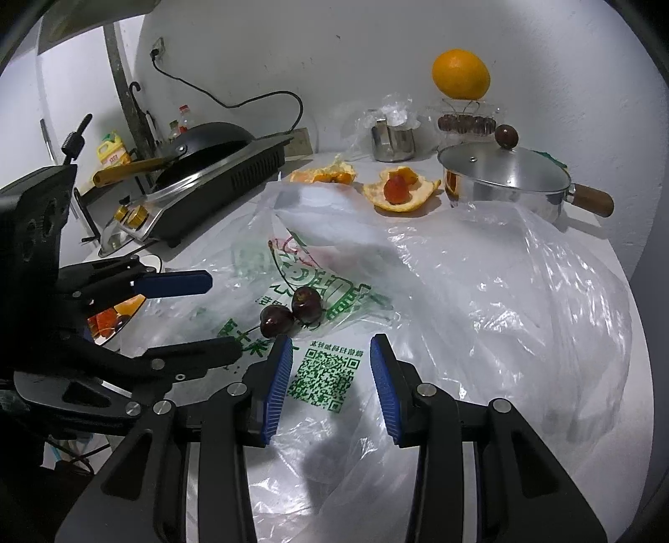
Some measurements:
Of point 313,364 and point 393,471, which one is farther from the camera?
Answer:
point 313,364
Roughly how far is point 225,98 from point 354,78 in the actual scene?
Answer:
roughly 17.3 inches
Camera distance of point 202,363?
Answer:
roughly 4.5 inches
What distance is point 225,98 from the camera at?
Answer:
roughly 24.8 inches
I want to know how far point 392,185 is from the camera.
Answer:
roughly 11.9 inches
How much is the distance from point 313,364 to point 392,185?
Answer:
roughly 9.2 inches
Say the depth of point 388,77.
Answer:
roughly 16.7 inches
